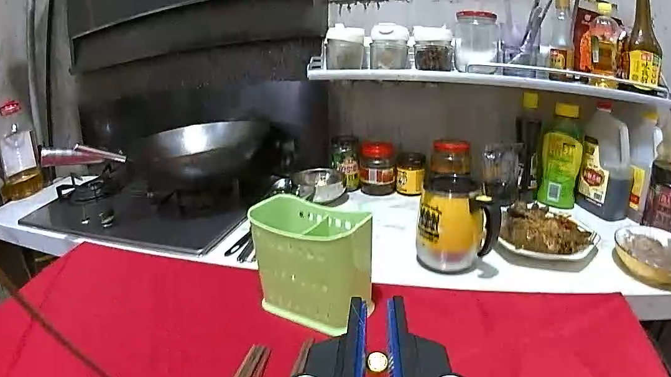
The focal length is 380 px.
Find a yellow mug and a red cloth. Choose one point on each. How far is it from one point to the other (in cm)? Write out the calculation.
Yellow mug: pixel (458, 227), depth ≈ 53.6 cm
Red cloth: pixel (199, 317), depth ≈ 45.7 cm
Offset in the image plane ≈ 36.9 cm
Depth offset = 53.6 - 45.7 = 7.9 cm
Distance = √(offset in the image plane² + depth offset²) = √(36.9² + 7.9²) = 37.7 cm
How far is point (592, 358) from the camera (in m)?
0.376
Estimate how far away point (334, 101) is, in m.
0.890
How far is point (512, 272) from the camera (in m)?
0.569
